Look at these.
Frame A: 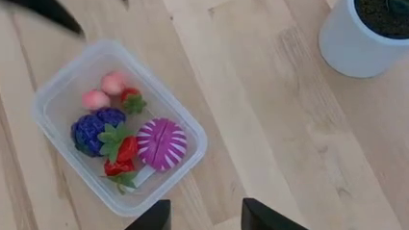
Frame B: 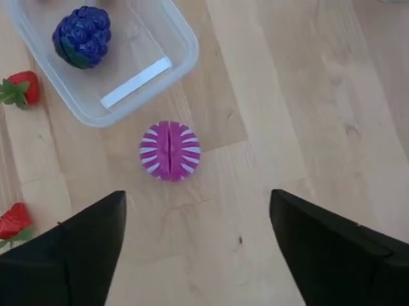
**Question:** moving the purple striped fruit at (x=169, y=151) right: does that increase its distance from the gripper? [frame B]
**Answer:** No.

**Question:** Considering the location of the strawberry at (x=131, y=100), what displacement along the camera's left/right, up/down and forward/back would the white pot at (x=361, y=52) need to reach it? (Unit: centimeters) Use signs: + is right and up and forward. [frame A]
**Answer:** [-24.2, -4.4, 3.7]

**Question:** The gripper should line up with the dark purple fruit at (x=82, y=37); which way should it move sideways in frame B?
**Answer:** left

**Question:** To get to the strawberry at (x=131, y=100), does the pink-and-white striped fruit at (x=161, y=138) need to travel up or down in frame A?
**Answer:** up

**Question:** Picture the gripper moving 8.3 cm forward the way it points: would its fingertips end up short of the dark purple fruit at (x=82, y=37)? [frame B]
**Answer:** Yes.

